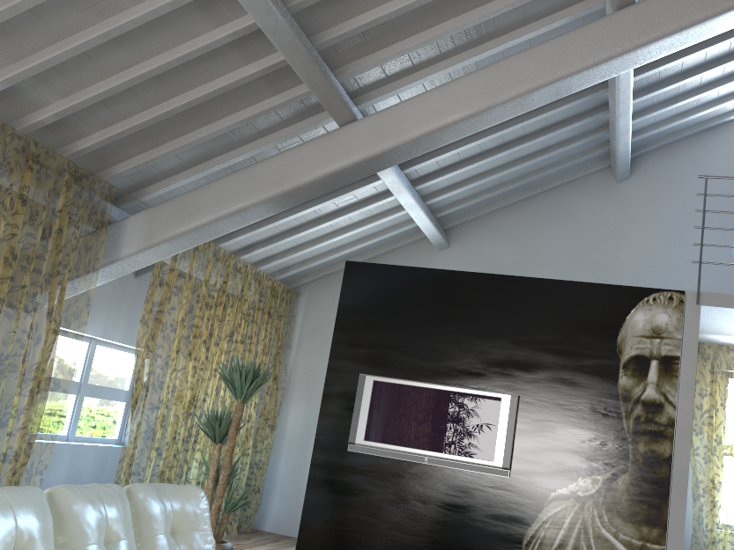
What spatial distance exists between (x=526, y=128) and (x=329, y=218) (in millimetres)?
1994

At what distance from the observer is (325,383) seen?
6.71m

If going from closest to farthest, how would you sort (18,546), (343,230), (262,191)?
(18,546)
(262,191)
(343,230)

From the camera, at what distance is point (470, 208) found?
825 cm

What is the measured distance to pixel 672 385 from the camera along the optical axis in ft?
19.2

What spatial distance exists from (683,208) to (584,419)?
295 centimetres

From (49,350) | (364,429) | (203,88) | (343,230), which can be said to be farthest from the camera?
(49,350)

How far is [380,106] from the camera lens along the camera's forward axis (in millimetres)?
5855

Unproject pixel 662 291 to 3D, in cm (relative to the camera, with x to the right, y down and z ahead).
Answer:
(231, 13, 605)

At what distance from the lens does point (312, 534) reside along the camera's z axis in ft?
21.1

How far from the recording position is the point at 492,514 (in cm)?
604

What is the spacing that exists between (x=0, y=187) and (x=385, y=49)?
6146 mm

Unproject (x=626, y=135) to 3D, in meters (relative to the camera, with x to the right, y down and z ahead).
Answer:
(2.35, -1.26, 6.98)

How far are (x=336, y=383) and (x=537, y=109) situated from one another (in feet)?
9.50

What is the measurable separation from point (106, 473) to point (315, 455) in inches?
82.2

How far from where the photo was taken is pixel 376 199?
7.31 metres

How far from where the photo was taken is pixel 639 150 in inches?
314

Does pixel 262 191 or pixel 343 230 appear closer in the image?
pixel 262 191

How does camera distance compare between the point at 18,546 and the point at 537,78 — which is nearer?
the point at 18,546

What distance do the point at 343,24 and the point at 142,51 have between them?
1213 millimetres

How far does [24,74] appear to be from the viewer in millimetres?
4402

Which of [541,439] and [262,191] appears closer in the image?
[262,191]

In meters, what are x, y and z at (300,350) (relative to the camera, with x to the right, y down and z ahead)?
(-0.74, 0.84, 8.67)
